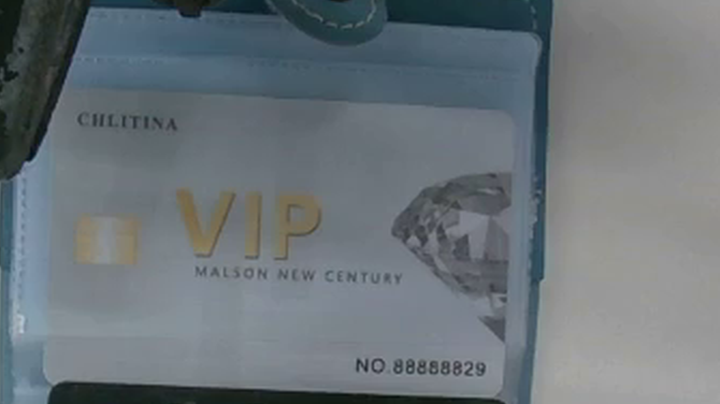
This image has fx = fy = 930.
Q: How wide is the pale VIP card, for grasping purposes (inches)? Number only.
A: 2.1
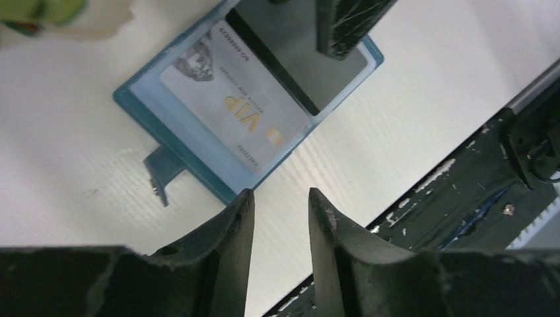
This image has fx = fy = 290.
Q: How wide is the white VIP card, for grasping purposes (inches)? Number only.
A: 2.1
